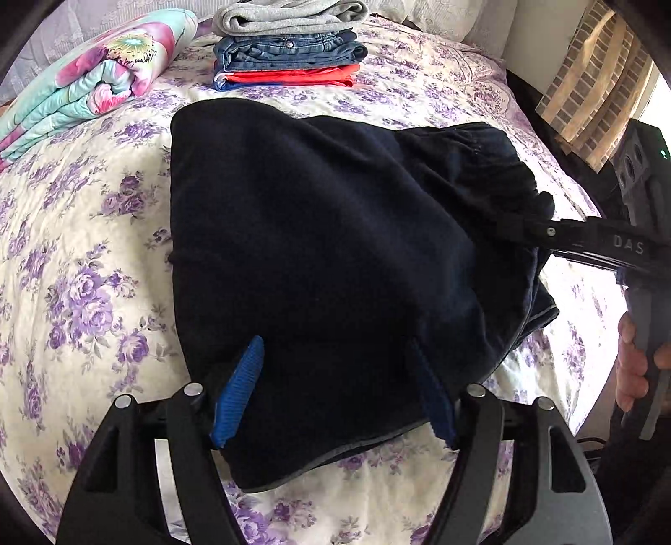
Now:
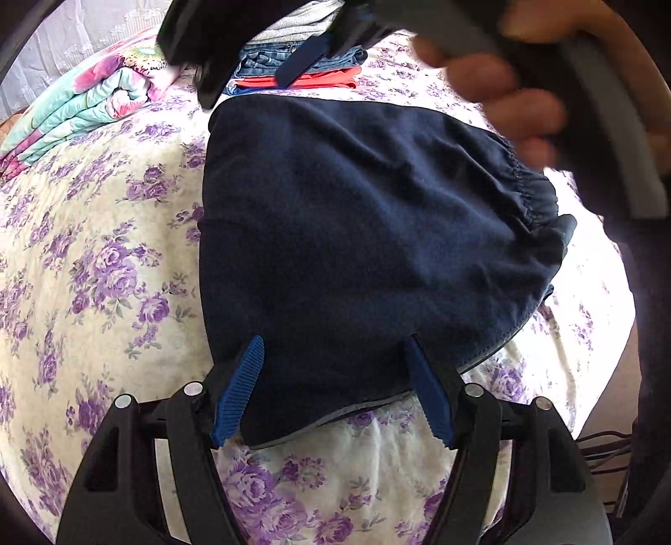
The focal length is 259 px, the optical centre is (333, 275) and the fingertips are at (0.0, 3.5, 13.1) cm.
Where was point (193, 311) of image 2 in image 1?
[174, 349]
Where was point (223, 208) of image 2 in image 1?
[191, 230]
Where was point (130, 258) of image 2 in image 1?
[104, 288]
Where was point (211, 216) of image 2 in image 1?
[180, 240]
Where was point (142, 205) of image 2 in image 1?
[117, 222]
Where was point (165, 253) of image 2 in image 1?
[142, 280]
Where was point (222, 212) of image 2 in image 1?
[191, 236]
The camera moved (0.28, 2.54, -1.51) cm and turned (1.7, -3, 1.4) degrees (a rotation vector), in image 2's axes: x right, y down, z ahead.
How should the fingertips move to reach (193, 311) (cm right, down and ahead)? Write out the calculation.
In image 1: (174, 349)
Lens distortion: too large to triangulate
Estimated depth ≈ 13.5 cm
Right of the camera ≈ -8.2 cm
Down from the camera ≈ 2.1 cm
Offset = (right, down, depth) - fingertips = (-8.2, 2.1, 13.5) - (0.0, 3.5, 13.1) = (-8.2, -1.4, 0.4) cm
If I closed now, would that point be between the fingertips? no
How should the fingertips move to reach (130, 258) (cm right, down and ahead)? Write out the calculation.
In image 1: (104, 288)
Lens distortion: too large to triangulate
Estimated depth ≈ 13.3 cm
Right of the camera ≈ -13.5 cm
Down from the camera ≈ -1.1 cm
Offset = (right, down, depth) - fingertips = (-13.5, -1.1, 13.3) - (0.0, 3.5, 13.1) = (-13.5, -4.6, 0.2) cm
If I closed now, would that point be between the fingertips? no
